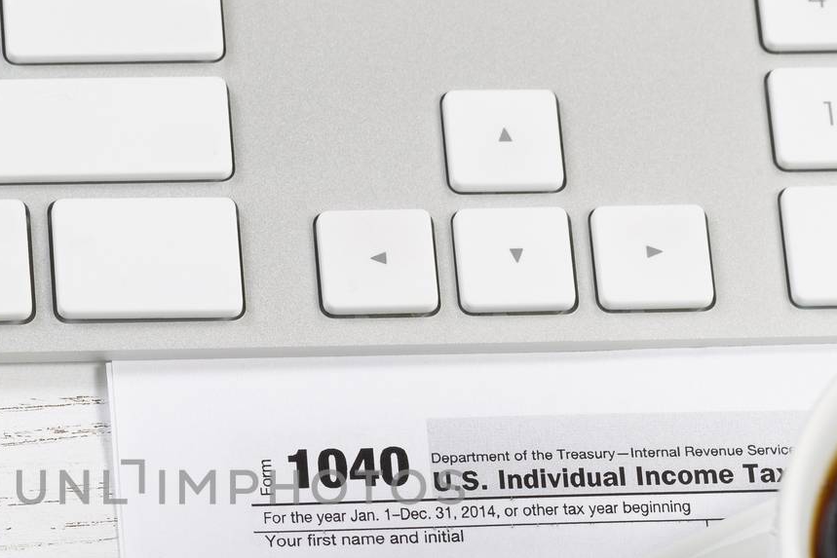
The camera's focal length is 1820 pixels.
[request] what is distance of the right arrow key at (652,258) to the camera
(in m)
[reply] The camera is 0.253 m from the right arrow key at (652,258).
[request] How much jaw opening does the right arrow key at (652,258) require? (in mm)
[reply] Around 15 mm across.
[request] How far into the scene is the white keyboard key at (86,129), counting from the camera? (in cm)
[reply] About 25.2 cm from the camera.
